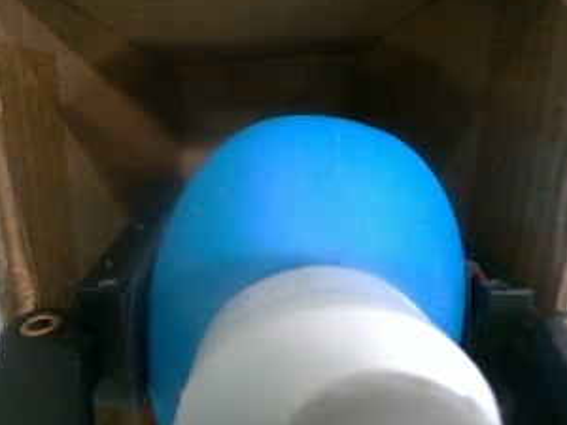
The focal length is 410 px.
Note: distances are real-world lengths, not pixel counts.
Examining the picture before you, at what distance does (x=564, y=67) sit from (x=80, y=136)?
0.10 meters

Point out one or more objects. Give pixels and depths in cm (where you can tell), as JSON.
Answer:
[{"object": "blue bottle", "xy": [303, 218]}, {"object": "open cardboard box", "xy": [57, 161], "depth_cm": 8.2}, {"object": "white screw cap", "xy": [331, 367]}]

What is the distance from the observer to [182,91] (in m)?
0.21

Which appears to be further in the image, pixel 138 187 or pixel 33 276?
pixel 138 187

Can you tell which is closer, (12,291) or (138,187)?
(12,291)

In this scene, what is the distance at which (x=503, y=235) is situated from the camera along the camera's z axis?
7.5cm

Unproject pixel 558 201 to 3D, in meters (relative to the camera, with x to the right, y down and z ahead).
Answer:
(0.044, -0.002, 0.071)

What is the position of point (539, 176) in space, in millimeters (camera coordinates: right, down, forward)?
(44, -6, 75)

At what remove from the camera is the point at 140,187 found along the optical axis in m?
0.14

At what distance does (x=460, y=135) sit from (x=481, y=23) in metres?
0.02

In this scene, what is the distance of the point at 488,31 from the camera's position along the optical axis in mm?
89

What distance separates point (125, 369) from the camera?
0.07 meters

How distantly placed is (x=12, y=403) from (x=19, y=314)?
0.057ft

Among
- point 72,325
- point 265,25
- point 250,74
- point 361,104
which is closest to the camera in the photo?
point 72,325

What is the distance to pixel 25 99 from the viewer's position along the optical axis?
0.07 meters

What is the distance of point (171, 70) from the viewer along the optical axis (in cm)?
19.7

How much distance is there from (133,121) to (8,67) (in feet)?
0.22

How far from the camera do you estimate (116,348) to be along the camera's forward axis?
64 millimetres
